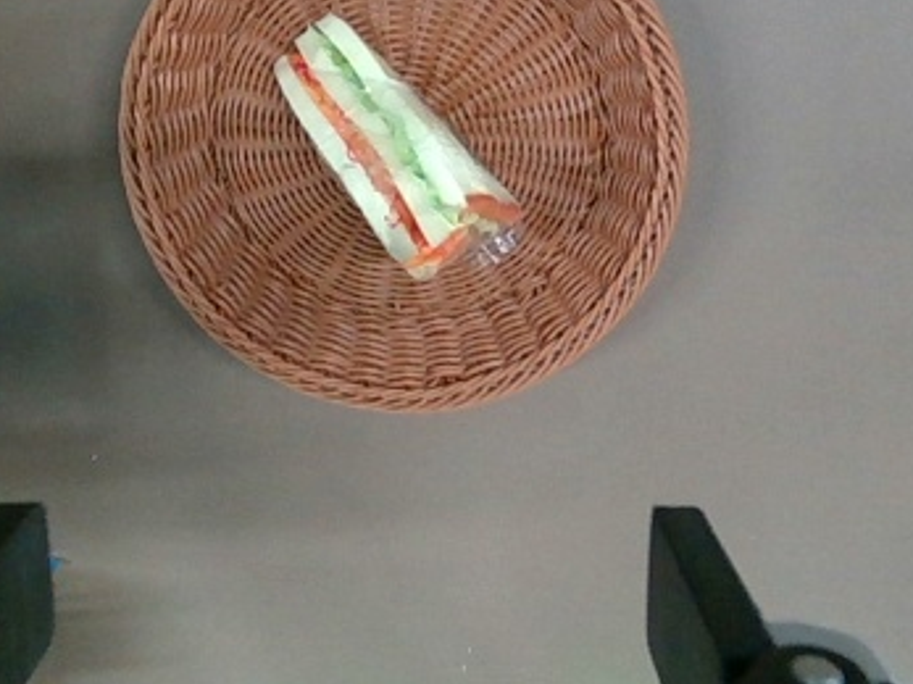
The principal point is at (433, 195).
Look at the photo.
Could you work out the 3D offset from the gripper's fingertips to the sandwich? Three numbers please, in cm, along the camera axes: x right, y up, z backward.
(-0.9, 7.6, -31.9)

